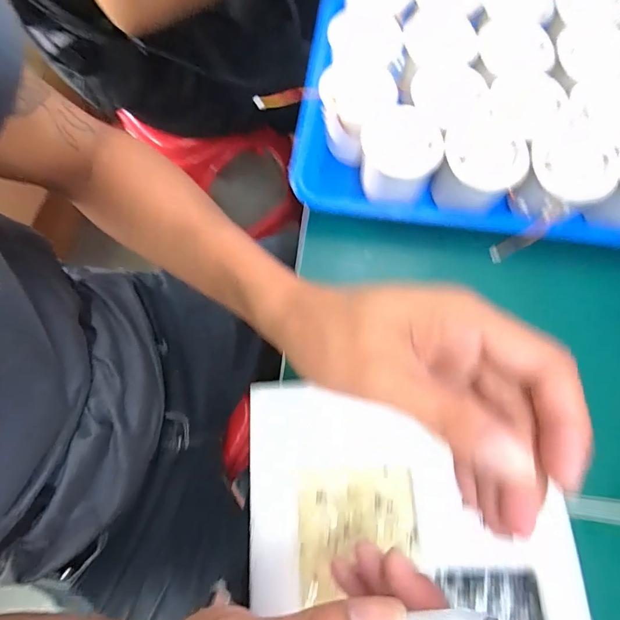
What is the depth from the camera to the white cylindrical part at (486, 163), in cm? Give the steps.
Edge pixels: (436, 170), (528, 170)
True span parallel to the image plane ≈ 7.0 cm
Apparent span = 528 - 436 = 92 px
Focal length ≈ 410 px
Distance from the camera = focal length * true span / apparent span = 410 * 7.0 / 92 = 31.2 cm
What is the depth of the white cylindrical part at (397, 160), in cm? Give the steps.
Edge pixels: (402, 105), (402, 203)
True span parallel to the image plane ≈ 7.5 cm
Apparent span = 203 - 105 = 98 px
Distance from the camera = focal length * true span / apparent span = 410 * 7.5 / 98 = 31.4 cm
